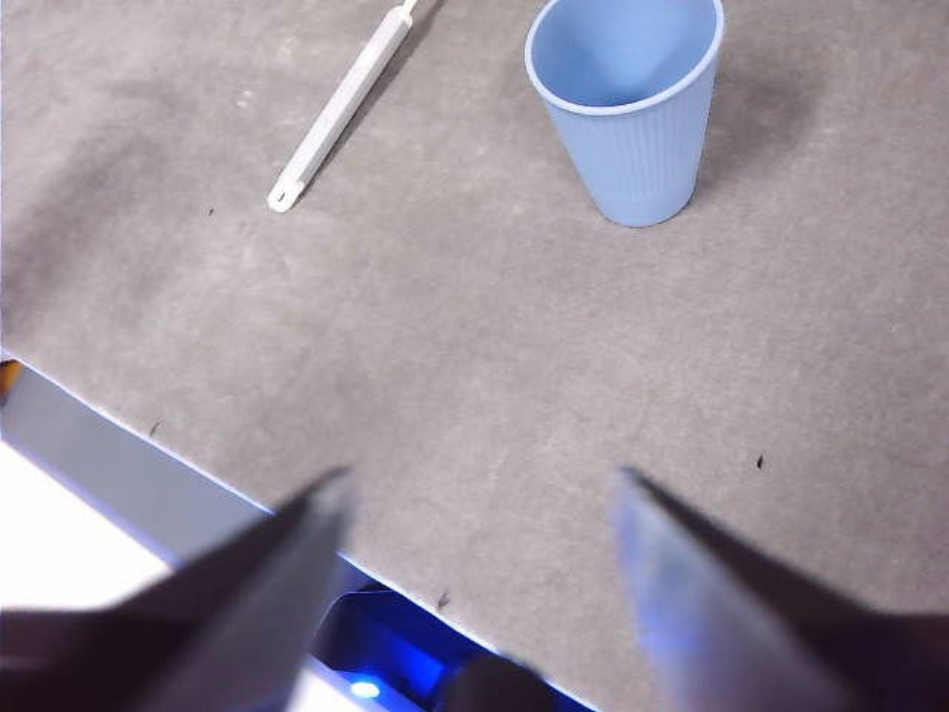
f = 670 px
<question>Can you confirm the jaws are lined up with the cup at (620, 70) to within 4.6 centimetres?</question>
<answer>no</answer>
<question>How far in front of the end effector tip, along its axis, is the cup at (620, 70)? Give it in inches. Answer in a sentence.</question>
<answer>The fingertips would draw level with the cup at (620, 70) after a forward move of 10.0 inches.</answer>
